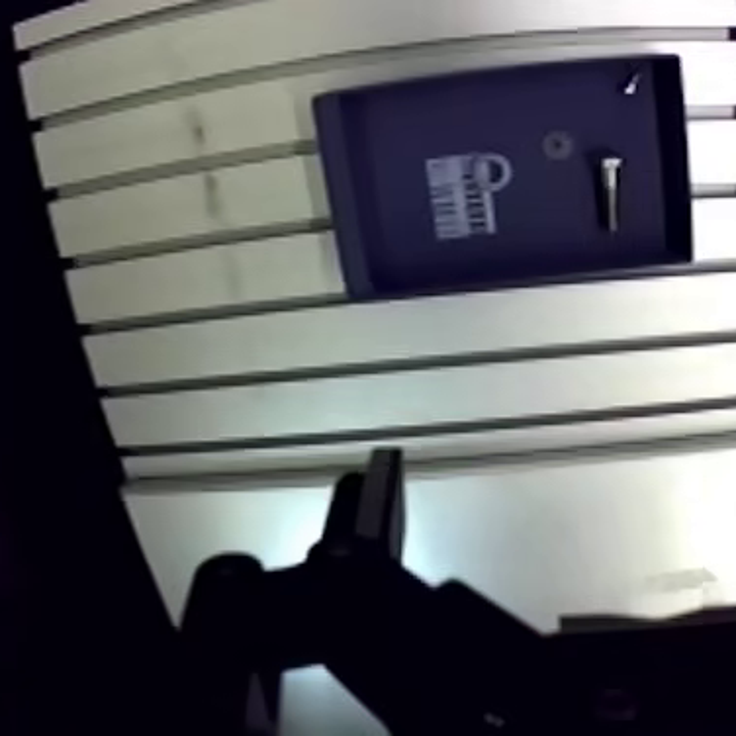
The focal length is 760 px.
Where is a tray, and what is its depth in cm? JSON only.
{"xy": [349, 214], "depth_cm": 42.6}
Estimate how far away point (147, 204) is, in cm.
45.3
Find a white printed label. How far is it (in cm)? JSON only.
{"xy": [462, 192], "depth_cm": 44.1}
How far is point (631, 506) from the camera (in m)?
0.529
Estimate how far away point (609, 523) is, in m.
0.536
